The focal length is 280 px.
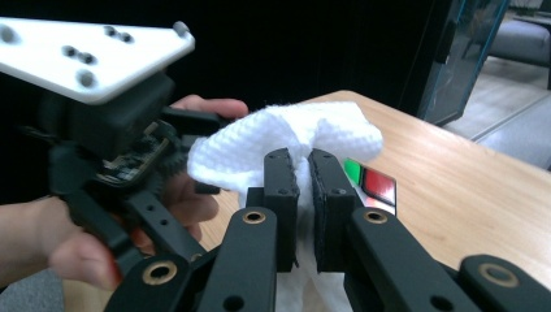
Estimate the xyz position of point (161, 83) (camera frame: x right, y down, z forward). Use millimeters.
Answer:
(-50, -32, 124)

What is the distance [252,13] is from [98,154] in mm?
1098

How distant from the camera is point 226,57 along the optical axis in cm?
108.8

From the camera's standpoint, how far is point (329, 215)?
7.4cm

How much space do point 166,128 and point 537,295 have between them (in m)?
0.151

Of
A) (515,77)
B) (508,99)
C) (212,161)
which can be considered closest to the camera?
(212,161)

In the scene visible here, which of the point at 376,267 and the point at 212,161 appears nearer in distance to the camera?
the point at 376,267

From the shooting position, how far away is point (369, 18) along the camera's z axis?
1.271m

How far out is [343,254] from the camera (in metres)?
0.076

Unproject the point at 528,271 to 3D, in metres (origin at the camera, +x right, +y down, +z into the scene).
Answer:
(0.252, 0.114, 0.279)

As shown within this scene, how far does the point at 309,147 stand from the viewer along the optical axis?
0.328ft

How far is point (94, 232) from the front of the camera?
11.9 cm

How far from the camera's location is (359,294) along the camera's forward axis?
0.067 m

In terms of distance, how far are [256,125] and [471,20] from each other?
1.805 meters

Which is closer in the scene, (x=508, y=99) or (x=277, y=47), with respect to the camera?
(x=277, y=47)

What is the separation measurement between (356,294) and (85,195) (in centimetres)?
11.5

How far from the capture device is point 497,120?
78.68 inches

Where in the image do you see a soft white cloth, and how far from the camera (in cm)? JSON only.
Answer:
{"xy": [286, 139], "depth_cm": 10.2}
